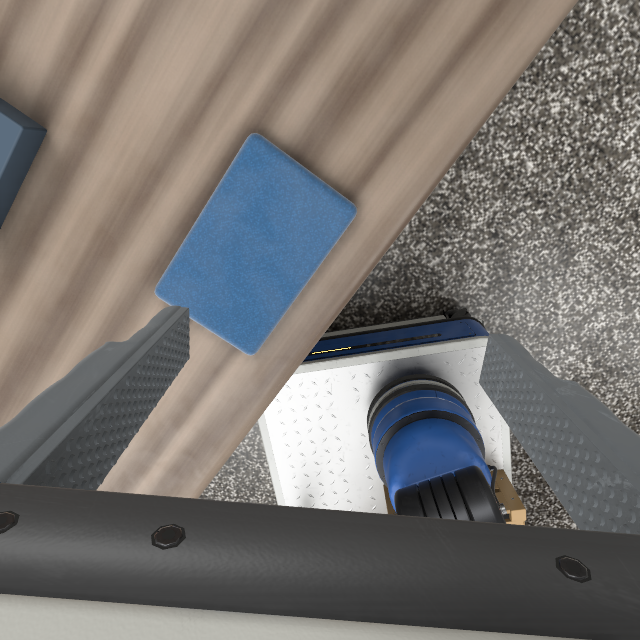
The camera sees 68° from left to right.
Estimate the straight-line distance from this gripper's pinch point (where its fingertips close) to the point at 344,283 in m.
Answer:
0.230

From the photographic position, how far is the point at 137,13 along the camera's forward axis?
368mm

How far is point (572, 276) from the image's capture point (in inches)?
46.72

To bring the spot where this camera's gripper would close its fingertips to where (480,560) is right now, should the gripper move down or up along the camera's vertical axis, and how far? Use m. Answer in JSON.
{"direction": "down", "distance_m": 0.024}

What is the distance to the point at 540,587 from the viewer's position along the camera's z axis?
0.065 meters

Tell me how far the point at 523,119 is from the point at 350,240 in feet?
2.865

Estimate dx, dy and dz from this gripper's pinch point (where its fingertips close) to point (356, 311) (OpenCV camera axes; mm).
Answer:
(87, -33, 1019)

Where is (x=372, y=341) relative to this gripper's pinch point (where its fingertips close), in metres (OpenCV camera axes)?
(0.108, 0.036, 0.833)

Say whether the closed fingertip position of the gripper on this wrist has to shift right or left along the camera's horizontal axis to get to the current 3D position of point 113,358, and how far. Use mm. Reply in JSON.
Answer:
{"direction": "left", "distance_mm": 71}

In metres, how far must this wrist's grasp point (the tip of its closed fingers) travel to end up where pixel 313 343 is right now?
0.251

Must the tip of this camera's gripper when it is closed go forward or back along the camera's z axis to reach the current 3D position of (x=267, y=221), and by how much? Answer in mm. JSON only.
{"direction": "forward", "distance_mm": 193}

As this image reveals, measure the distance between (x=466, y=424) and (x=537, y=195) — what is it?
0.619 metres

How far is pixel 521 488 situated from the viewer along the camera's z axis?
139.1 centimetres

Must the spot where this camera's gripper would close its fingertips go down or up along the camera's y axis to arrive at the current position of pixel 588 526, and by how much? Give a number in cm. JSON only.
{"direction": "down", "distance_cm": 4.2}

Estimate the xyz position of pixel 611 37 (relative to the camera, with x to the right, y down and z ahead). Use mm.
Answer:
(627, -608, 1019)

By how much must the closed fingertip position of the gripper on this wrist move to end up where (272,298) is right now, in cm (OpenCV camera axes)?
(-5.0, -3.0, 21.5)

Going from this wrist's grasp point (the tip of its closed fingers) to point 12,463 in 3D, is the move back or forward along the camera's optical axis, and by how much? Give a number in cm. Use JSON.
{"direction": "back", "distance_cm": 11.2}

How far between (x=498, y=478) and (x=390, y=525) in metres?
1.072

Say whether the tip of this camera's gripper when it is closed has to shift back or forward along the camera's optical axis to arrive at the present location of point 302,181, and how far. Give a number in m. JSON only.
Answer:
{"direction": "forward", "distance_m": 0.182}

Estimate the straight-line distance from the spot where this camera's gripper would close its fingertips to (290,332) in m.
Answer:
0.244
